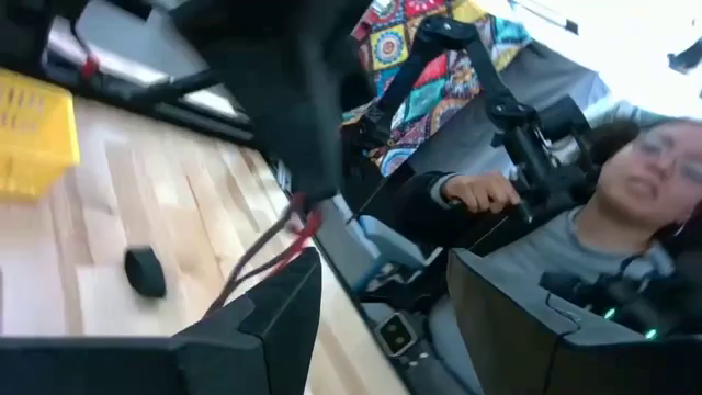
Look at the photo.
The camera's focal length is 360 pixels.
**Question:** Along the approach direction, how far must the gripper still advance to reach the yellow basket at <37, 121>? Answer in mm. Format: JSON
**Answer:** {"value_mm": 258}

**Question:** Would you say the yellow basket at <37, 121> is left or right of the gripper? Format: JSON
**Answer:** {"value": "left"}

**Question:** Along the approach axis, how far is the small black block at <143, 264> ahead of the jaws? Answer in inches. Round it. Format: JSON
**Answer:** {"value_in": 7}

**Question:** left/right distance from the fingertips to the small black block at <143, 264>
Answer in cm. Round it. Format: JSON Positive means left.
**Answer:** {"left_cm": 20}

